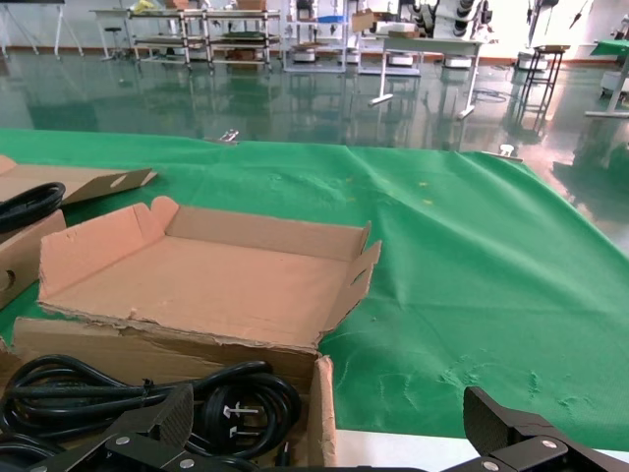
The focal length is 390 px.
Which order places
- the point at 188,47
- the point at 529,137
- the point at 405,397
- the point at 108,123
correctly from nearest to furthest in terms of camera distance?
the point at 405,397 → the point at 529,137 → the point at 108,123 → the point at 188,47

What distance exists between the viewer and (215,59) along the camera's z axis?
490.7cm

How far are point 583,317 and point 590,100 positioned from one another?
457.2 centimetres

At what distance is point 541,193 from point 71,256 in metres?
0.59

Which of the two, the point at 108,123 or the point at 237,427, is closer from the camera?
the point at 237,427

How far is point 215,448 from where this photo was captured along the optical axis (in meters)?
0.23

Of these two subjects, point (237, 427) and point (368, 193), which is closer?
point (237, 427)

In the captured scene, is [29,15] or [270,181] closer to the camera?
[270,181]

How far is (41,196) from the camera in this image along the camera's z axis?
390mm

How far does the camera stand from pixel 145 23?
4.90 meters

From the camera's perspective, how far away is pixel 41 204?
1.210 feet

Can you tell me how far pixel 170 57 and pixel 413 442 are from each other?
576.0 cm

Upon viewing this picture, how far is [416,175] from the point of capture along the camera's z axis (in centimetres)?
60.7

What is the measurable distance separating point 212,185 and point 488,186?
0.41 m

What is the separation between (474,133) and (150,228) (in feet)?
10.28

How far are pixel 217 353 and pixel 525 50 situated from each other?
536.5 centimetres

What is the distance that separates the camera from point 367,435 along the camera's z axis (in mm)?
250

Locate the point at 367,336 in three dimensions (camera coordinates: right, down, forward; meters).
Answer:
(0.043, 0.083, 0.324)

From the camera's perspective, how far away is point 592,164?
2599 mm

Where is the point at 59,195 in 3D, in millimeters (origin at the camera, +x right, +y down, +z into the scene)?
(-256, -43, 380)

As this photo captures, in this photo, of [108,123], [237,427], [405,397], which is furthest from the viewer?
[108,123]

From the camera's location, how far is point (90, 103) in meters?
3.66

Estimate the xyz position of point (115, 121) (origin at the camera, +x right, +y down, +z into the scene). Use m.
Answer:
(-1.720, -0.996, 3.267)
